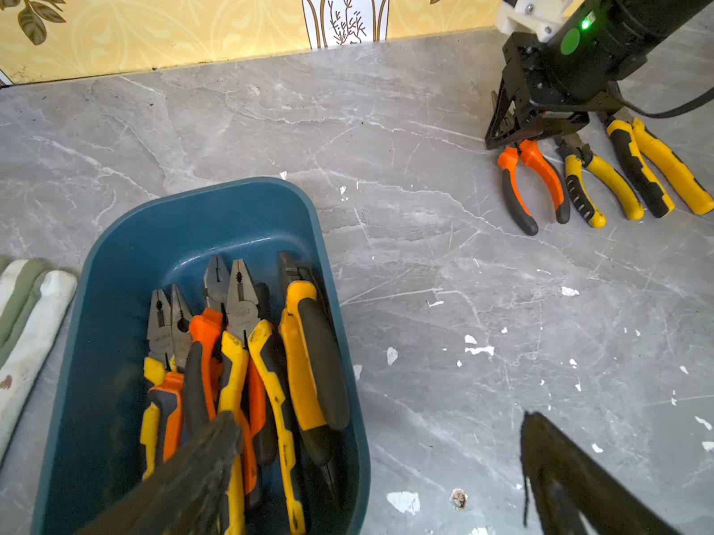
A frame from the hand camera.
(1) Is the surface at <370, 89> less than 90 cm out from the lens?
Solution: Yep.
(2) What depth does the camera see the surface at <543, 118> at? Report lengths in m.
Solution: It's roughly 0.218 m from the lens.
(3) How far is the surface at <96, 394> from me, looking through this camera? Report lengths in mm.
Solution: The depth is 198 mm.
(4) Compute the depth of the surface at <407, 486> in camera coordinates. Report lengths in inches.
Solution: The depth is 8.0 in.
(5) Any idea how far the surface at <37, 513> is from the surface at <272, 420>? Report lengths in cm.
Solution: That's roughly 11.0 cm.
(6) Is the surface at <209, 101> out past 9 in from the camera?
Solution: Yep.
